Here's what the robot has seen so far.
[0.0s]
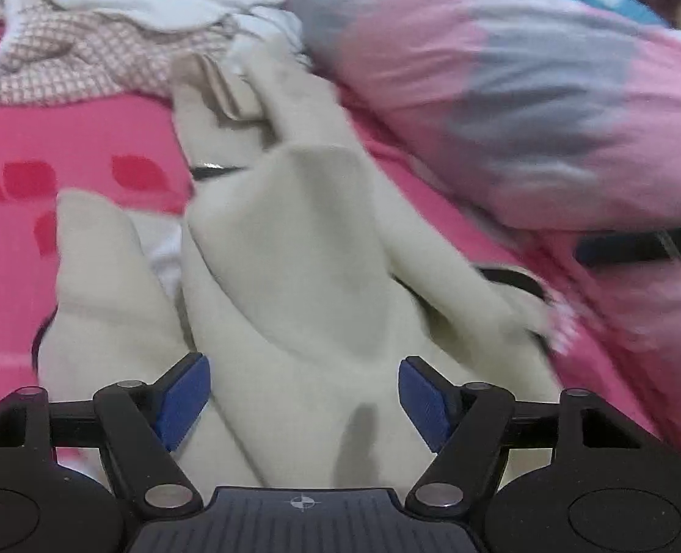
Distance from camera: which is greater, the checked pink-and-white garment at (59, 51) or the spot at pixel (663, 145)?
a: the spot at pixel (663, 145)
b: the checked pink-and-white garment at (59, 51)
b: the checked pink-and-white garment at (59, 51)

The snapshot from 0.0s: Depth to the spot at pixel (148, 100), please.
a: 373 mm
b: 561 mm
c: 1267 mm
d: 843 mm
a: 373 mm

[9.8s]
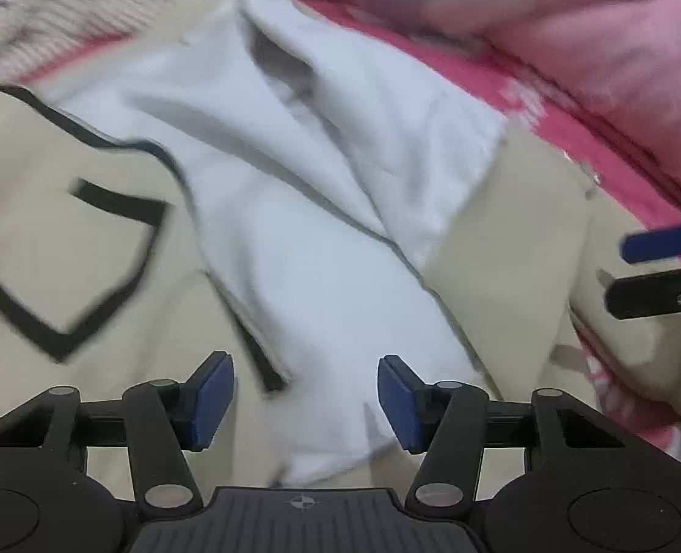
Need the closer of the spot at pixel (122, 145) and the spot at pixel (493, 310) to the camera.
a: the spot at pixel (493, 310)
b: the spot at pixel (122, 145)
a: the spot at pixel (493, 310)

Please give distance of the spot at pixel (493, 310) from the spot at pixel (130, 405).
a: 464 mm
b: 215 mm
b: 215 mm

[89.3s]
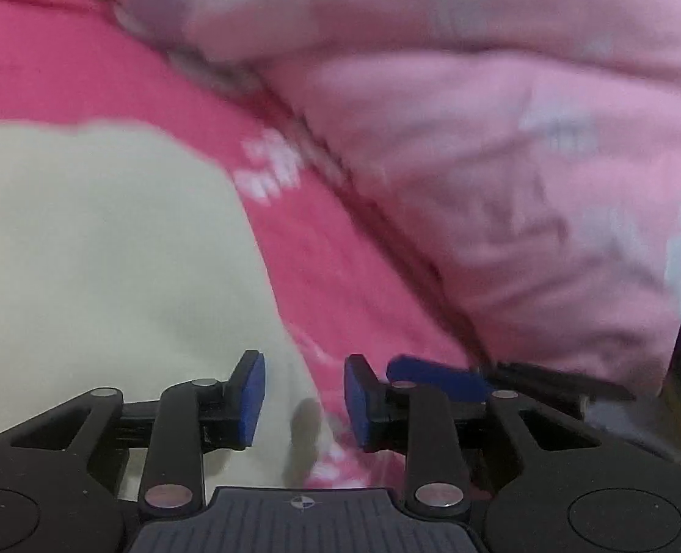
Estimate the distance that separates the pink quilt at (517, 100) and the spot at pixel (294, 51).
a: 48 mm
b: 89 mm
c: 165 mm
c: 165 mm

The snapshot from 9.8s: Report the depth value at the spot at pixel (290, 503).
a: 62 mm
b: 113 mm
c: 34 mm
a: 62 mm

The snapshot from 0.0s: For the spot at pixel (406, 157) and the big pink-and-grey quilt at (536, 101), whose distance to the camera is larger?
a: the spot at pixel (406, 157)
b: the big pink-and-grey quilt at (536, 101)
a: the spot at pixel (406, 157)

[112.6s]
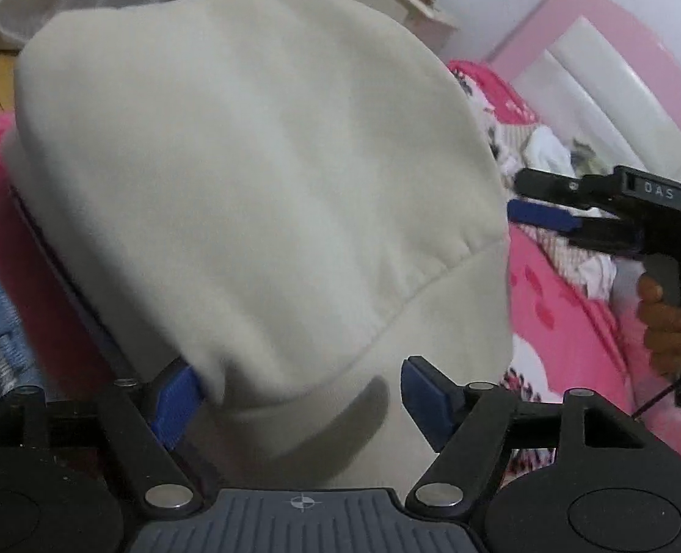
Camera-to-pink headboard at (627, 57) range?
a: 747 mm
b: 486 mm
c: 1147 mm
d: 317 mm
c: 1147 mm

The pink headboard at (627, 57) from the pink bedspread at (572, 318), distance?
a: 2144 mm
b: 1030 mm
b: 1030 mm

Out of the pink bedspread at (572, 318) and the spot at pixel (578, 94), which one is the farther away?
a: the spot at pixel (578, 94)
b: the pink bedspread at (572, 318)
a: the spot at pixel (578, 94)

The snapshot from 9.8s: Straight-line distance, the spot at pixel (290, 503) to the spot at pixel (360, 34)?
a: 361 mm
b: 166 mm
a: 361 mm

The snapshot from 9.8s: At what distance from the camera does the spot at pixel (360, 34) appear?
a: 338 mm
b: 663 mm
a: 338 mm

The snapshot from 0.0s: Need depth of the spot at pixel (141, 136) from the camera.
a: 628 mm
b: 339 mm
b: 339 mm

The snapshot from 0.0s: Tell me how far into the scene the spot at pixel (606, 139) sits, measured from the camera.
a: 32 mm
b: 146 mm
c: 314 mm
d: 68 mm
c: 314 mm

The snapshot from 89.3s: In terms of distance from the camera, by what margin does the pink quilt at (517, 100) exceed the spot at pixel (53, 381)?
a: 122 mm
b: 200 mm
a: 122 mm

